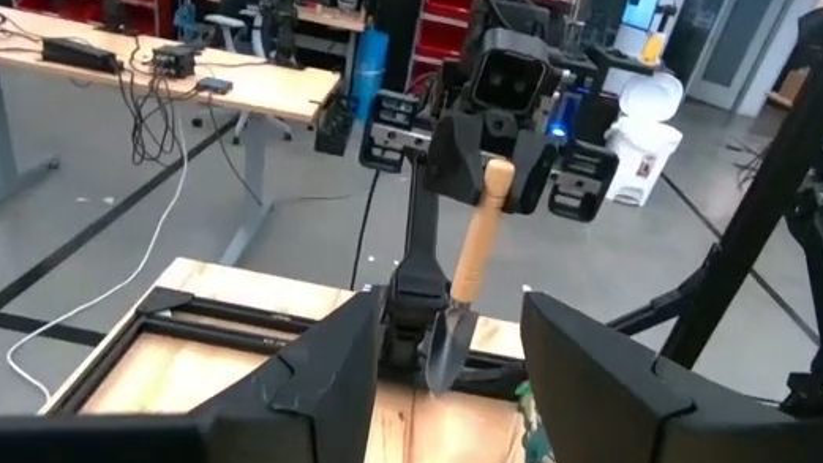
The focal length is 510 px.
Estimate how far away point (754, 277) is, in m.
3.165
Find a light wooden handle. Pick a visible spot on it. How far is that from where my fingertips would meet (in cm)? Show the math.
Where the fingertips would meet: at (454, 320), depth ~ 11.0 cm
Light wooden handle: at (499, 173), depth ~ 29.7 cm
Forward = object depth - fingertip depth = 29.7 - 11.0 = 18.7 cm
Right of the fingertips ~ 4.4 cm
Down from the fingertips ~ -5.2 cm
Total distance = sqrt(forward**2 + right**2 + down**2) = sqrt(18.7**2 + 4.4**2 + (-5.2)**2) = 19.9 cm
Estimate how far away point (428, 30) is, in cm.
419.6
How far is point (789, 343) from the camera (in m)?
2.604
